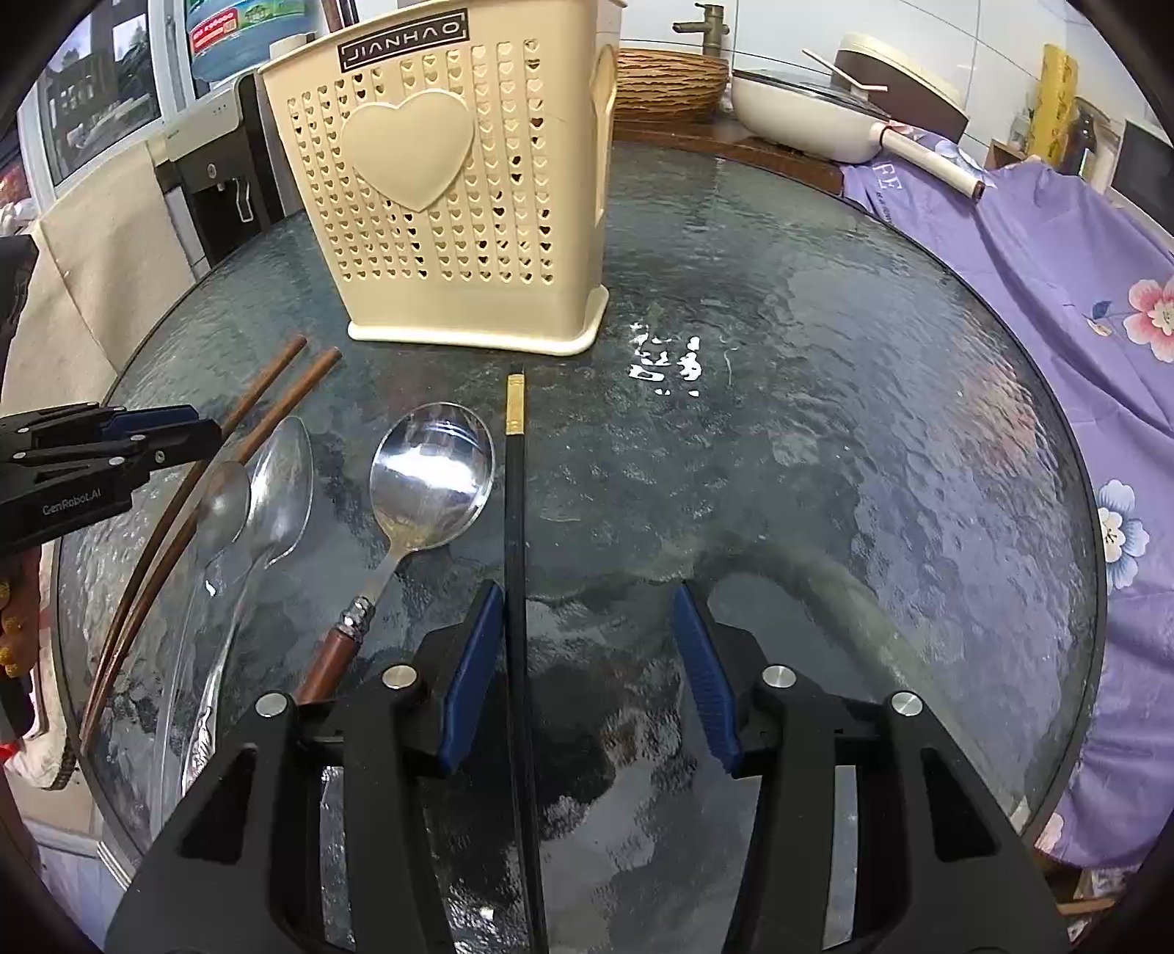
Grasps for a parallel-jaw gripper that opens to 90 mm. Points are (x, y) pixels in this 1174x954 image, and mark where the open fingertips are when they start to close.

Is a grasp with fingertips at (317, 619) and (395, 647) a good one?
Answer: Yes

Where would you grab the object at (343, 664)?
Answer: [[311, 629], [391, 669]]

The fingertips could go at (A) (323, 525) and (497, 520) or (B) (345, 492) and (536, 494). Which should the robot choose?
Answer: B

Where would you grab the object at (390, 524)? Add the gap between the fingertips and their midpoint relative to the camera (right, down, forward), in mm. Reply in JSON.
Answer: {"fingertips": [[342, 471], [551, 493]], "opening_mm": 81, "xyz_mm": [-52, 3, 150]}

